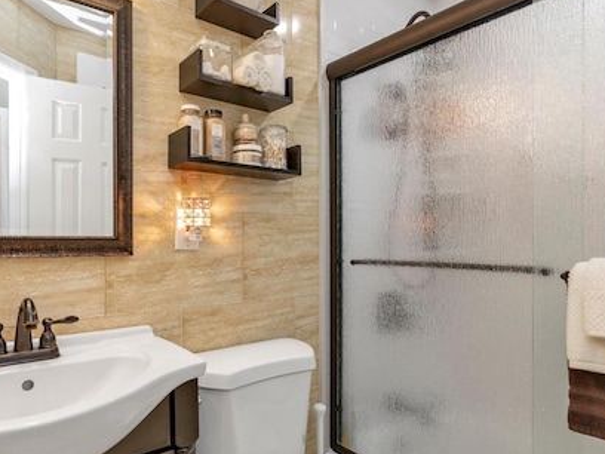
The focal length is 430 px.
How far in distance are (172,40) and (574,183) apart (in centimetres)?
124

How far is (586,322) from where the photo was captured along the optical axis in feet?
3.68

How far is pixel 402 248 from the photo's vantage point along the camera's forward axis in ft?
5.42

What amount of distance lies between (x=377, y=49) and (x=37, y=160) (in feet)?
4.06

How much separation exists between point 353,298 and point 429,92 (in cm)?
83

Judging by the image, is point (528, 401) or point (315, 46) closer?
point (528, 401)

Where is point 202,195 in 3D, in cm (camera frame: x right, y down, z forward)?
(-35, -11, 144)

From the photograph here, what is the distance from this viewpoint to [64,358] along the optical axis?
1.03 metres

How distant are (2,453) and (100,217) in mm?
698

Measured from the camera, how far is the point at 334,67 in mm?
1815

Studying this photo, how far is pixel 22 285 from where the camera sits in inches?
42.3

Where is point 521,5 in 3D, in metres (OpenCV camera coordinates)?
(0.60, -0.62, 1.32)

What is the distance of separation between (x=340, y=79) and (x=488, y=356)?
118 centimetres

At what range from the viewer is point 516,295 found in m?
1.37

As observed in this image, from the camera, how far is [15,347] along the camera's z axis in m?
0.99

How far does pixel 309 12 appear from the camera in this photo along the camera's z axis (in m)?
1.79

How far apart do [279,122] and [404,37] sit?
0.52 meters

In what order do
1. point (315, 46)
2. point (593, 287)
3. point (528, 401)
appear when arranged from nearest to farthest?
point (593, 287), point (528, 401), point (315, 46)

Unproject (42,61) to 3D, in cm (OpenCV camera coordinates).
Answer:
(-73, -46, 113)

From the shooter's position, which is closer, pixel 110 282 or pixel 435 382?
pixel 110 282

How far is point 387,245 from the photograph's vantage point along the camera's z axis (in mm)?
1698

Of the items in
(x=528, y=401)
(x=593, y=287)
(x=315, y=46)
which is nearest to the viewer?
(x=593, y=287)
